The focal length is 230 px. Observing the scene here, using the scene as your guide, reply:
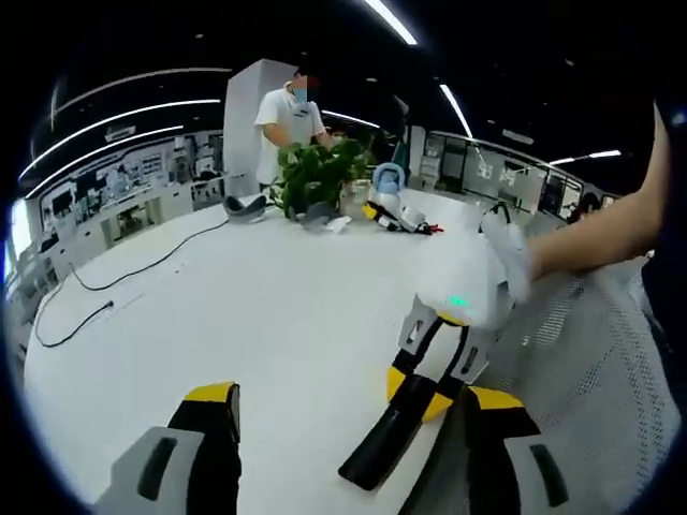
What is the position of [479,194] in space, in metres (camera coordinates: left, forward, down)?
(-3.072, 4.813, -2.087)

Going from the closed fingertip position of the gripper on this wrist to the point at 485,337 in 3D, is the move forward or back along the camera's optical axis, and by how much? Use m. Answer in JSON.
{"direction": "forward", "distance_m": 0.046}

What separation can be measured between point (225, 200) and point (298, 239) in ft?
1.254

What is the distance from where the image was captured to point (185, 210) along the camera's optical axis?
194.1 cm

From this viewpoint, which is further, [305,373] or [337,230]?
[337,230]

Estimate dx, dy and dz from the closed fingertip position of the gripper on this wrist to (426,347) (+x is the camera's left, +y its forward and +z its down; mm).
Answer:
(-74, 93, 20)

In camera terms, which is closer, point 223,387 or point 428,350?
point 223,387

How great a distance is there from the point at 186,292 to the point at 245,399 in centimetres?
28.2

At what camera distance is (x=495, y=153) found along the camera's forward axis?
13.599ft

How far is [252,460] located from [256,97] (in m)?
3.142

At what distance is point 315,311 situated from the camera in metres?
0.357

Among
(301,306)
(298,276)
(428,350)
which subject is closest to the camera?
(428,350)

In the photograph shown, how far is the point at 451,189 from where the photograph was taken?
5149mm

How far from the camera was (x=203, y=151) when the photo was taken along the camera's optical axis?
13.773 ft

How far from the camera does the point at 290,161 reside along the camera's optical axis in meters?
0.685

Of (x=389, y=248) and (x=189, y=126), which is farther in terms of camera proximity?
(x=189, y=126)

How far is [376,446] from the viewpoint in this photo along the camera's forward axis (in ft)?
0.572

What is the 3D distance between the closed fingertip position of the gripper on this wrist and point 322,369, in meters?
0.158

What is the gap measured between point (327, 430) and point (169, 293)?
0.406 meters

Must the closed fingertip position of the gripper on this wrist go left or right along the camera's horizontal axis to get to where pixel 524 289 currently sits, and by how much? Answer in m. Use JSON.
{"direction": "right", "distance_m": 0.099}

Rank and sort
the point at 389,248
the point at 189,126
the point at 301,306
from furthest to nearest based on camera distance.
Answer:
the point at 189,126
the point at 389,248
the point at 301,306

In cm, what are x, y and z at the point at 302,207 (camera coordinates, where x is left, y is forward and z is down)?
(17.9, 70.9, -23.2)

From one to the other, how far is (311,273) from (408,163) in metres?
1.652

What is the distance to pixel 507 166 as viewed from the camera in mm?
4113

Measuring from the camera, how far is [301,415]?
206 millimetres

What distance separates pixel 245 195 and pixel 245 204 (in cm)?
205.1

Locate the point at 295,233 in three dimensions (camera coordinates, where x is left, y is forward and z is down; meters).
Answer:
(0.178, 0.640, -0.131)
